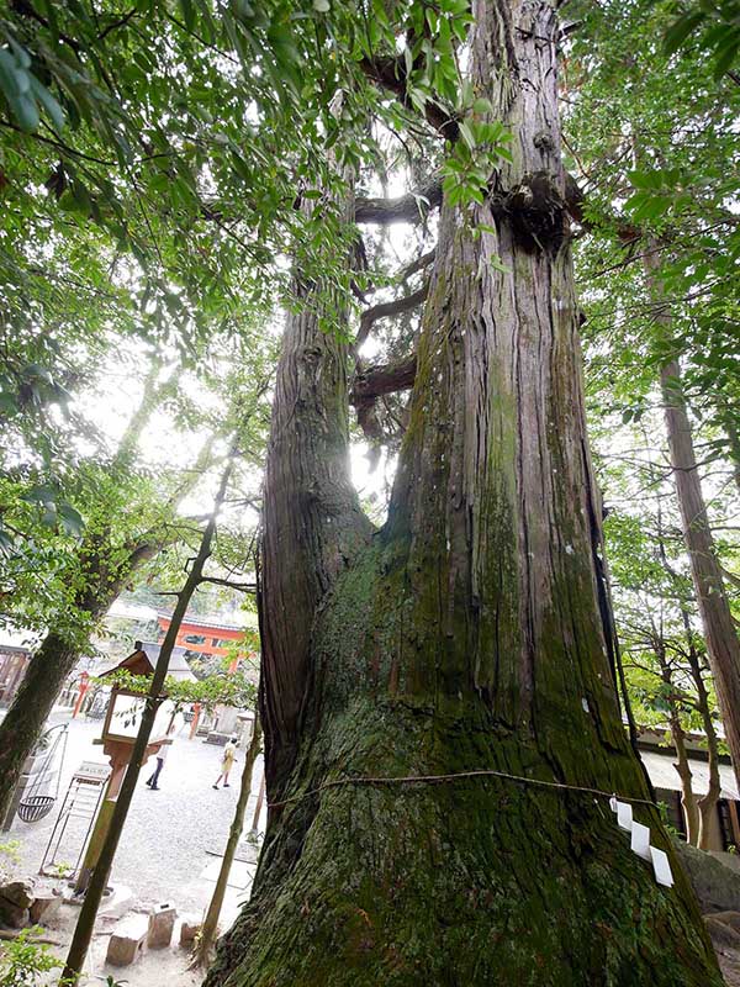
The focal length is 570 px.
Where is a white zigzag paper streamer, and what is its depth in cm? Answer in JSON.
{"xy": [643, 842], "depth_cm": 193.8}
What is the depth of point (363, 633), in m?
2.351
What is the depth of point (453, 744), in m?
2.043
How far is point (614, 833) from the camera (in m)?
1.954
